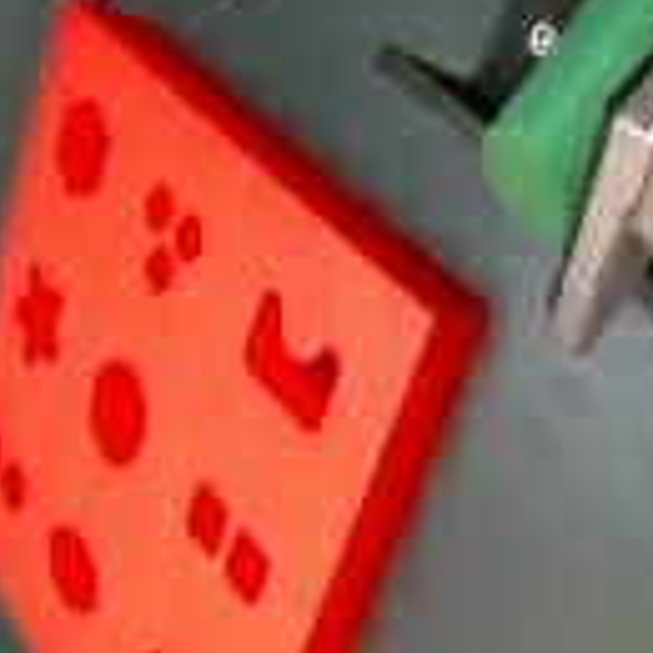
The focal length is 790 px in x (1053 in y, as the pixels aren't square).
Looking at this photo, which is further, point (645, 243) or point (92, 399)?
point (92, 399)

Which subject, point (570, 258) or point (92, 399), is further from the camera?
point (92, 399)

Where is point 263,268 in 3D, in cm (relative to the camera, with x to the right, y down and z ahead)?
(-2.5, -1.8, 31.4)

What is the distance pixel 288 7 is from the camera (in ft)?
1.189

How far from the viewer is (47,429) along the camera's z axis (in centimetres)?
39.5

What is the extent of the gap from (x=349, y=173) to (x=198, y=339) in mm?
85

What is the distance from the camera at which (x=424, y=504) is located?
33.5 cm

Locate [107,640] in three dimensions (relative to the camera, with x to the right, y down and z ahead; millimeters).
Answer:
(-102, 109, 376)

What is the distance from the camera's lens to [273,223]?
310 mm

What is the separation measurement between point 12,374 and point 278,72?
0.593 feet

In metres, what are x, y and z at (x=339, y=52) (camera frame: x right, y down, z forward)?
(0.006, -0.092, 0.348)

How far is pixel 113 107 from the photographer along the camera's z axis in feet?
1.179

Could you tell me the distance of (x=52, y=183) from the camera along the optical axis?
0.386 m

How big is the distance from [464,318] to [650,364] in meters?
0.067

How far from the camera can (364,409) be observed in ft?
0.954

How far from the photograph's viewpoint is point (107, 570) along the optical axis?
0.374 metres

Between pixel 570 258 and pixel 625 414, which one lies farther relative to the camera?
pixel 625 414

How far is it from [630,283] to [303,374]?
22.2 cm

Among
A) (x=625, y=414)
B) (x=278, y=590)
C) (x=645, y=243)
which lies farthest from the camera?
(x=278, y=590)

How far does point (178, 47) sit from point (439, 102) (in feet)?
0.639

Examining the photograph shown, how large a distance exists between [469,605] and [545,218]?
147mm

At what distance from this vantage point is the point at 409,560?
34.0 centimetres

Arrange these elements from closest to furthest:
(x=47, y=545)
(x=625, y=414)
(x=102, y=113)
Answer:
(x=625, y=414)
(x=102, y=113)
(x=47, y=545)
